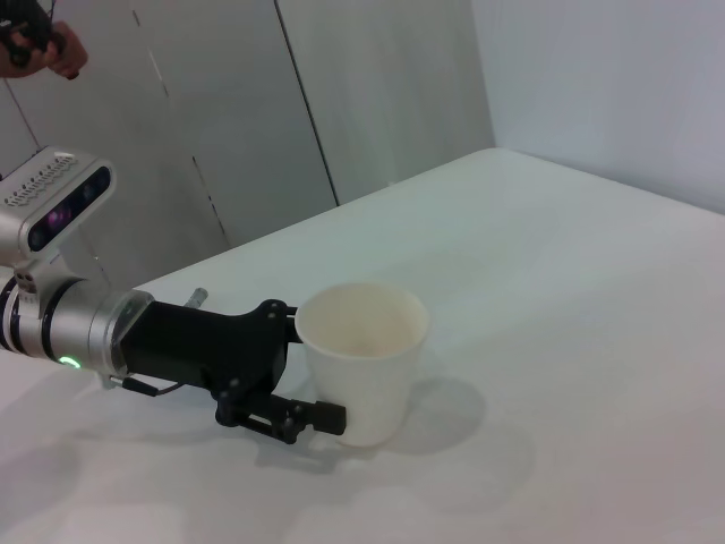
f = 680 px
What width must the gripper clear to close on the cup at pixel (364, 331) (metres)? 0.067 metres
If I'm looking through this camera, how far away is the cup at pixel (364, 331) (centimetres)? 44.4 centimetres
